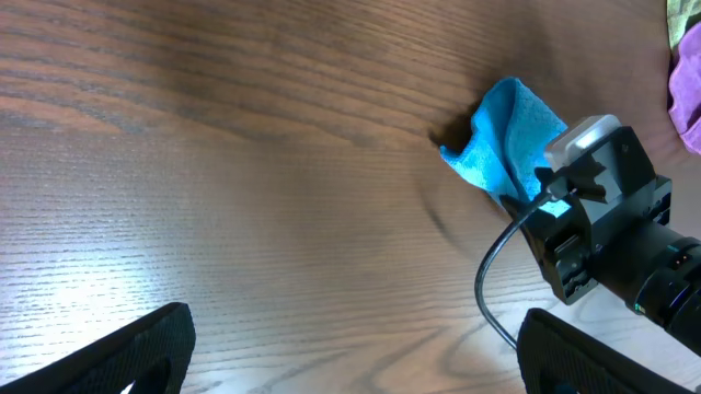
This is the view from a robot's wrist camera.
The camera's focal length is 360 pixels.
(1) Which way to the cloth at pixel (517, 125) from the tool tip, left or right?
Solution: right
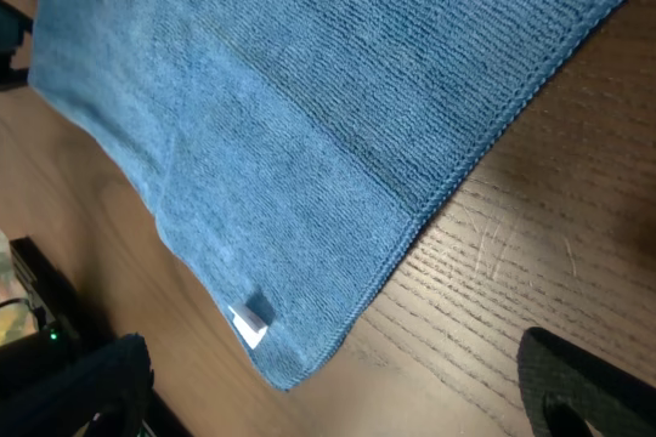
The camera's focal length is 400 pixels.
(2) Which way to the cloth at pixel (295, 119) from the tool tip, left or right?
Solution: left
